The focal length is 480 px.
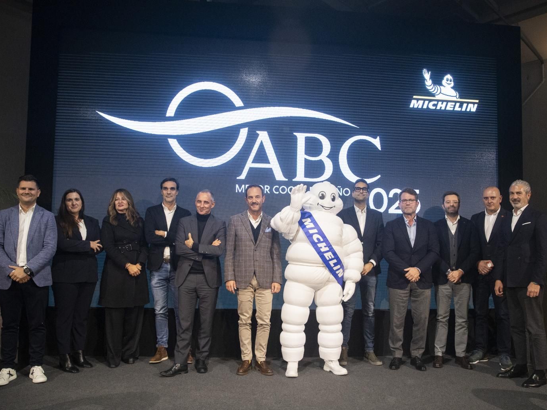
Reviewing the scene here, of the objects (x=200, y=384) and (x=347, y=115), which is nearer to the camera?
(x=200, y=384)

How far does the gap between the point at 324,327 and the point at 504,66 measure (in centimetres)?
405

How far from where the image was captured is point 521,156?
5.91 meters

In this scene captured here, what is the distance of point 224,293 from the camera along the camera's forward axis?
5.41 meters

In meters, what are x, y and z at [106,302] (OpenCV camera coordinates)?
(-1.56, 0.91, 4.53)

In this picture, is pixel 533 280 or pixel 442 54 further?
pixel 442 54

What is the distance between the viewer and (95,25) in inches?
214

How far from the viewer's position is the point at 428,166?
5.88 m

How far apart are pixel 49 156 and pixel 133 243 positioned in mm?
1536

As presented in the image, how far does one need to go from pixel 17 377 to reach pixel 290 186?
130 inches

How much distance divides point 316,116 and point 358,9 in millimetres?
2984

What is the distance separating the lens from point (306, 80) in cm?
575

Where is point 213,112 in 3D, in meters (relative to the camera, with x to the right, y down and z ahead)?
(-0.69, -1.07, 5.60)

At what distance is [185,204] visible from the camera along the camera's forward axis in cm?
546

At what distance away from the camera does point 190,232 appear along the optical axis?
15.0ft

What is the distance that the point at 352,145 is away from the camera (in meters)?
5.78

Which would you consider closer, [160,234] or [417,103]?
[160,234]

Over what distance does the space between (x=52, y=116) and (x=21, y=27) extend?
1.33 meters

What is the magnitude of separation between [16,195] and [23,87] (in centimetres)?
176

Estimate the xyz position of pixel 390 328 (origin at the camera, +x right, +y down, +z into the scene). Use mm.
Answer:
(1163, 1229, 4826)

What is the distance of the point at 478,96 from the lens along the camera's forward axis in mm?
6050
